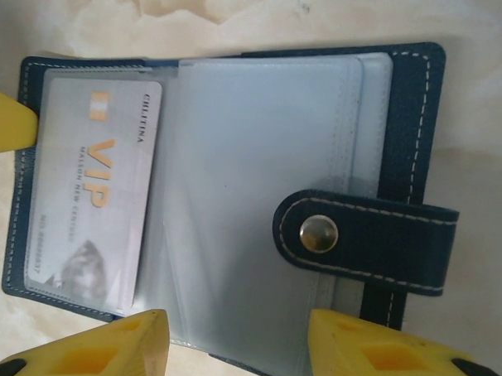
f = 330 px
[request] If the gripper stays where it is, which is farther from its fingertips, the card holder at (x=417, y=62) or the snap button?
[reply] The card holder
[request] I need the white VIP credit card at the snap button. Do I move it left or right in the picture?
[reply] Right
[request] Suppose the white VIP credit card doesn't move. Would the snap button have to travel farther from the camera or closer to the camera to reach it?
[reply] Farther
[request] Direction in the image for moving the snap button to the white VIP credit card? Answer up or down.
[reply] Up
